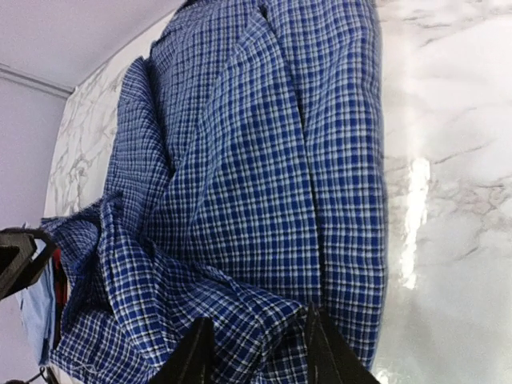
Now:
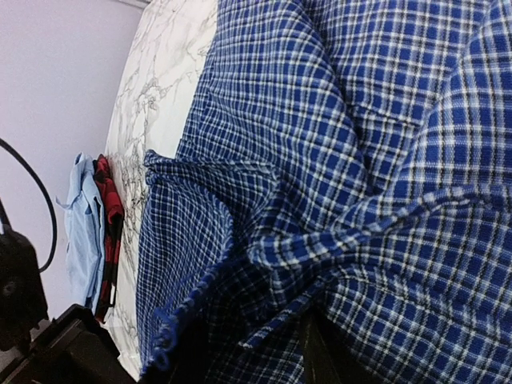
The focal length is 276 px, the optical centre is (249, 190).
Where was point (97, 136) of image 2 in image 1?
[35, 211]
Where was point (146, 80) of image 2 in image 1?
[75, 156]
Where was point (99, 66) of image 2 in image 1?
[33, 149]
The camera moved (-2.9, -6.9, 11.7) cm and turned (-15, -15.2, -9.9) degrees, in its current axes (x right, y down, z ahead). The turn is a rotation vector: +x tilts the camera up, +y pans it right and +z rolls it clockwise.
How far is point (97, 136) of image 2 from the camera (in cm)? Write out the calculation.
Match in image 1: (35, 211)
Lens distortion: too large to triangulate
Estimated depth ≈ 56.2 cm
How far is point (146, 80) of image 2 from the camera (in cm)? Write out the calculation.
Match in image 1: (75, 156)
Lens distortion: too large to triangulate
Estimated depth ≈ 34.2 cm
